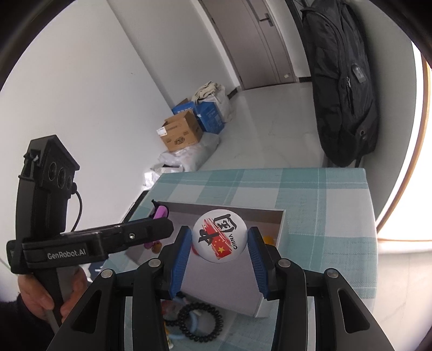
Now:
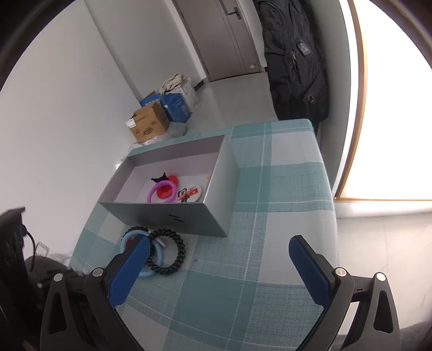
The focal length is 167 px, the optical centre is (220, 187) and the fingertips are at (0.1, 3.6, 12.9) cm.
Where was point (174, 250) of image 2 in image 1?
[211, 322]
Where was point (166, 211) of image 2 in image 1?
[213, 301]
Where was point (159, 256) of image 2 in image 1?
[194, 324]
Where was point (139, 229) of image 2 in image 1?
[176, 296]
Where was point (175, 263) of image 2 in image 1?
[211, 334]
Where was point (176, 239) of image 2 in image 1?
[215, 315]
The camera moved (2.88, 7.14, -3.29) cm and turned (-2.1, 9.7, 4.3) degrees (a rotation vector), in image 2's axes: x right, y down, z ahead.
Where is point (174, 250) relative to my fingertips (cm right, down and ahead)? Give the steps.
Same point in image 1: (211, 322)
Lens distortion: too large to triangulate
Depth by eye ≈ 17.8 cm
Right of the camera ≈ -5.3 cm
Down from the camera ≈ 7.3 cm
Offset = (right, down, depth) - fingertips = (-5.3, 7.3, 17.8) - (0.1, 3.6, 12.9) = (-5.4, 3.7, 4.9) cm
Would the fingertips close on that exact spot? no
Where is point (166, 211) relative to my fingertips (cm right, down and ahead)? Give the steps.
Same point in image 1: (213, 301)
Lens distortion: too large to triangulate
Depth by eye ≈ 15.0 cm
Right of the camera ≈ -5.1 cm
Down from the camera ≈ 2.2 cm
Offset = (right, down, depth) - fingertips = (-5.1, 2.2, 15.0) - (0.1, 3.6, 12.9) = (-5.2, -1.4, 2.1) cm
Would the fingertips close on that exact spot? no
